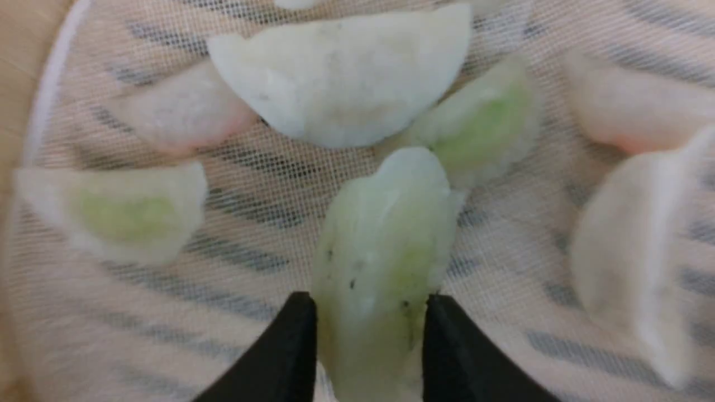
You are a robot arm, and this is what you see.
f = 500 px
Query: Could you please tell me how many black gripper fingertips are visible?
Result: Two black gripper fingertips are visible.
Query: Quick one: depth of the spot at column 614, row 60? In cm, please.
Result: The camera is 13.5 centimetres from the spot at column 614, row 60.
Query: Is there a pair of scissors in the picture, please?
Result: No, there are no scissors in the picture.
Query: Under 30 centimetres from the camera, the spot at column 37, row 211? (Y/N)
Result: Y
Query: Quick one: depth of the green-tinged dumpling at column 386, row 250? In cm, please.
Result: Around 10.7 centimetres.
Query: How far are the green-tinged dumpling at column 386, row 250 and the spot at column 330, row 345 from each other? In cm, please.
Result: Looks like 2.4 centimetres.
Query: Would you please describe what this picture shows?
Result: A gripper with black fingertips is at a pale green, dumpling-like piece, with other white, greenish and pinkish pieces lying around it on a light cloth with grey stripes.
